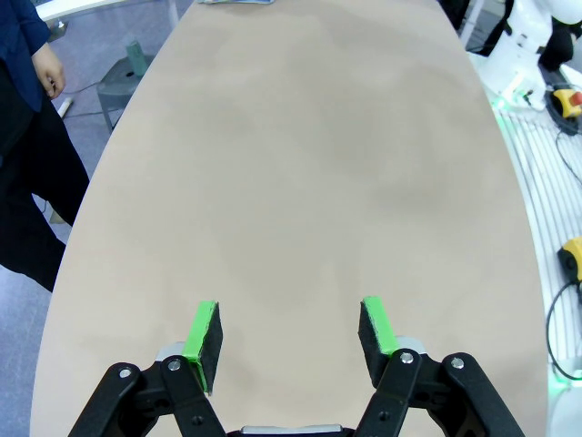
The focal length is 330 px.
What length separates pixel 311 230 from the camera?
1.180 ft

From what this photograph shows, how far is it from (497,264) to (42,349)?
550 mm

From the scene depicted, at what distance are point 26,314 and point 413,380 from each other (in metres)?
1.654

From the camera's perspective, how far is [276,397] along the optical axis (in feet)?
0.922

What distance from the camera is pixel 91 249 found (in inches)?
13.46

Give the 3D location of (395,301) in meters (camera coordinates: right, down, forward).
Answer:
(0.109, 0.080, 0.325)

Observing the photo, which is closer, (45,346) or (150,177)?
(45,346)

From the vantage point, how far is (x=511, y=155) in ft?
2.005

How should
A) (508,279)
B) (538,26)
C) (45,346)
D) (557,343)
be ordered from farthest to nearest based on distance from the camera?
(538,26)
(557,343)
(508,279)
(45,346)

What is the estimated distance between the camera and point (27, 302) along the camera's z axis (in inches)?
45.19

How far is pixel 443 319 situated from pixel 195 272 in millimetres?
268

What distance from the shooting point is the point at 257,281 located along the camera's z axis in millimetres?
332

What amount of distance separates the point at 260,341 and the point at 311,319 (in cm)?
5.5

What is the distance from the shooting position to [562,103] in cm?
66.0

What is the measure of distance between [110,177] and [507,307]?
0.521 metres

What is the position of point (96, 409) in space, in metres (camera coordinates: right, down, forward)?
(-0.054, 0.052, 0.071)

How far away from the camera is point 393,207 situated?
37.6cm

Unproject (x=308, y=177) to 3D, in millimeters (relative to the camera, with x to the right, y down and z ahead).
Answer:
(22, -55, 391)

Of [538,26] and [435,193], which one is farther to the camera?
[538,26]

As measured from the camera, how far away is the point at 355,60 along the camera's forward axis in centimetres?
50.4

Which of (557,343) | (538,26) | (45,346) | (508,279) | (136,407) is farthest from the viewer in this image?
(538,26)

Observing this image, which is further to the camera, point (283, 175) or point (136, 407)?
point (283, 175)

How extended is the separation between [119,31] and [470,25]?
2540 mm
